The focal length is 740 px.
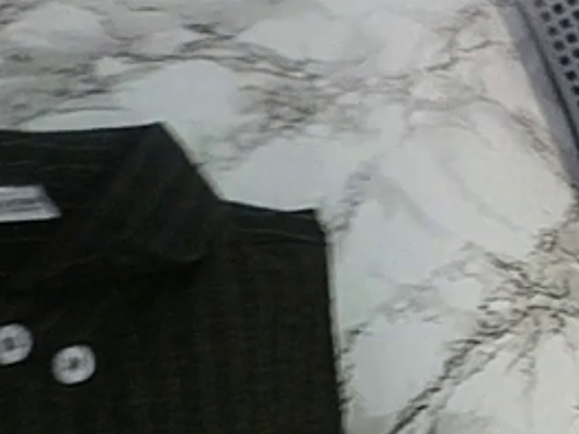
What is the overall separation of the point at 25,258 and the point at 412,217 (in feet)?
0.70

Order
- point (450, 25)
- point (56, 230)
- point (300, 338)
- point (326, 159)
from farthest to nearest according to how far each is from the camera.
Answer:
1. point (450, 25)
2. point (326, 159)
3. point (300, 338)
4. point (56, 230)

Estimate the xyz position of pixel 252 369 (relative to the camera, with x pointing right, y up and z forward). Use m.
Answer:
(-0.012, -0.051, 0.246)

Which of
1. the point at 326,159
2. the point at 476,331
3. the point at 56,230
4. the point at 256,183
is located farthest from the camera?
the point at 476,331

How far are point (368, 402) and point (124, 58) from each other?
0.603 feet

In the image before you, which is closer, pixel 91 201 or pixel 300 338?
pixel 91 201

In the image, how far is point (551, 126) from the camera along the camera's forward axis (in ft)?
1.55

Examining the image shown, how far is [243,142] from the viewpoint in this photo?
32.5 cm

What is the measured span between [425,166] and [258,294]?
6.55 inches

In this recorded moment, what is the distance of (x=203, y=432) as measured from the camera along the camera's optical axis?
23.0cm

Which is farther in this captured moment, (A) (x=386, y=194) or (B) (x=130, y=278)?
(A) (x=386, y=194)

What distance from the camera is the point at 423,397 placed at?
0.35 meters

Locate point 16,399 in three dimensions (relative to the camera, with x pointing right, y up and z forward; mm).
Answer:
(-79, -52, 200)

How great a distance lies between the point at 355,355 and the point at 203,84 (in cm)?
13.7

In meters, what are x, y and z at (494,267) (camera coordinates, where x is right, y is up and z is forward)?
(0.113, -0.026, 0.400)

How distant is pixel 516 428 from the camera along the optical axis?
38.0cm

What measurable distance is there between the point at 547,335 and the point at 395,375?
127mm

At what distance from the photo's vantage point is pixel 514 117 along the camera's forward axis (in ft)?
1.48

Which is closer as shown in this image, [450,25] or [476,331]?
[476,331]

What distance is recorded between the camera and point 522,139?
17.67 inches

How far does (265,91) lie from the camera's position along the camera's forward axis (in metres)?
0.34

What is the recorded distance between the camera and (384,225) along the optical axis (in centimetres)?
35.9

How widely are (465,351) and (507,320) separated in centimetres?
4.1
